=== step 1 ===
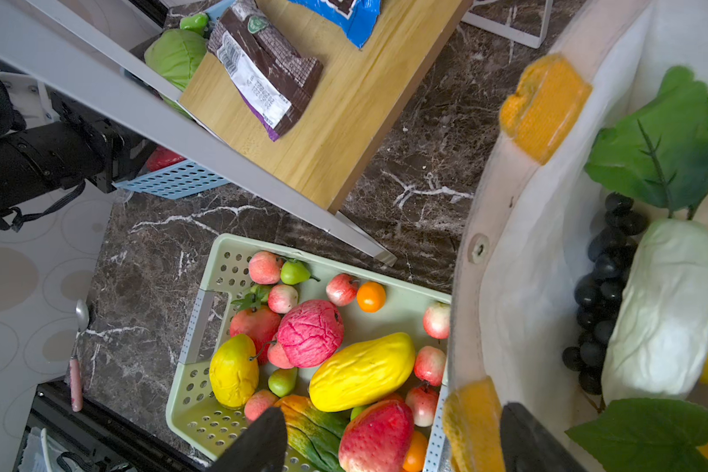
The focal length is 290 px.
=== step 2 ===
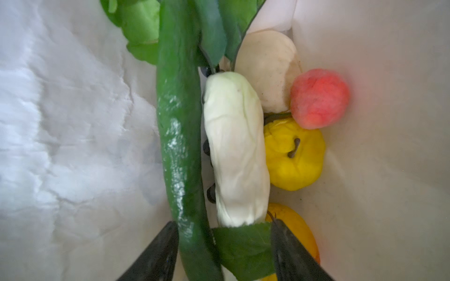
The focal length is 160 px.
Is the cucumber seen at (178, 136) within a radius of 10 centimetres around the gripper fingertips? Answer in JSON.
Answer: {"result": true}
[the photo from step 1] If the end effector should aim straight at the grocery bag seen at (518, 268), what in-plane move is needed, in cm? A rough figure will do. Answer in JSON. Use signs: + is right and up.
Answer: {"right_cm": 8, "up_cm": 0}
